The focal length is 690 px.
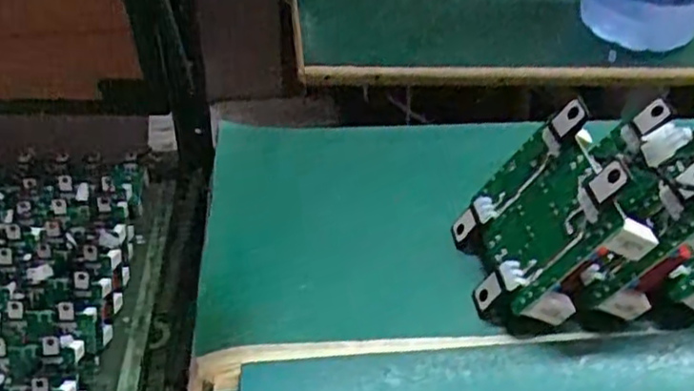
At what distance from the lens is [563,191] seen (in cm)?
33.4

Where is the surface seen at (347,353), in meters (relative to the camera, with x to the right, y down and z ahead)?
(0.000, 0.075, 0.326)

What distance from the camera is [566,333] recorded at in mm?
338

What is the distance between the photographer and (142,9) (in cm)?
61.5

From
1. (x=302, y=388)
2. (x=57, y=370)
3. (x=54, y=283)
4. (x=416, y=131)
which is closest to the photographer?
(x=302, y=388)

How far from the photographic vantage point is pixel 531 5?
102.5 cm

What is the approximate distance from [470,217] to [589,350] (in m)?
0.092

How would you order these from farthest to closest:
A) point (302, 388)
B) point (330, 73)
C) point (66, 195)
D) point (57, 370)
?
point (66, 195), point (57, 370), point (330, 73), point (302, 388)

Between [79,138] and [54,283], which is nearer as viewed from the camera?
[54,283]

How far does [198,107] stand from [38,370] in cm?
40.7

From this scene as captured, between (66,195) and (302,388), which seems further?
(66,195)

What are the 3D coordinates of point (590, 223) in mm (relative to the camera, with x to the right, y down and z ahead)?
(110, 13, 311)

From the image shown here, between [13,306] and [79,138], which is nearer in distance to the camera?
[13,306]

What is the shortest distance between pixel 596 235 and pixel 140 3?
1.469 ft

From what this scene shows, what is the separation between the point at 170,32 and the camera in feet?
2.268

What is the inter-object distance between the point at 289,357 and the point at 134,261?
570 mm

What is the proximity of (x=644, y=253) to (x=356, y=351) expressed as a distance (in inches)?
5.52

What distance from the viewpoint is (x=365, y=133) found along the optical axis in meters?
0.456

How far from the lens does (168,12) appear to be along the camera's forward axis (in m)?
0.633

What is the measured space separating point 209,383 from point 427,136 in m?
0.223

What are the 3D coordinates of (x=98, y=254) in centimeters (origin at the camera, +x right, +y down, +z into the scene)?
(-27.0, 6.4, 74.8)

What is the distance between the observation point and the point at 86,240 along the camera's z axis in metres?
0.756

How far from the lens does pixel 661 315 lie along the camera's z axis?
0.345m
